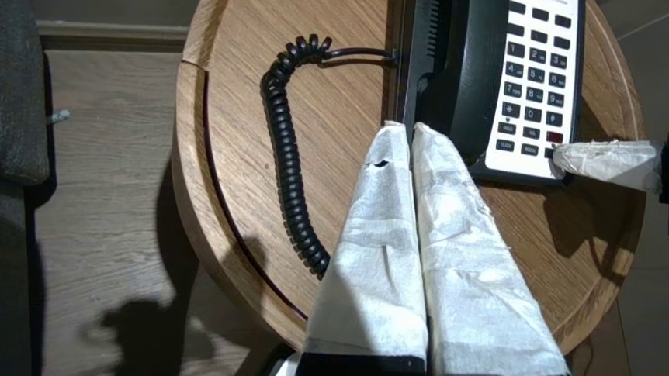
the handset at (472,5) range from camera = 31.1 centimeters.
pixel (455,2) distance from viewpoint = 32.3 centimeters.
pixel (494,150) distance to camera = 36.5 centimeters.
pixel (319,6) depth estimate = 37.3 centimeters.
lens-to-pixel (155,362) distance = 89.4 centimeters.
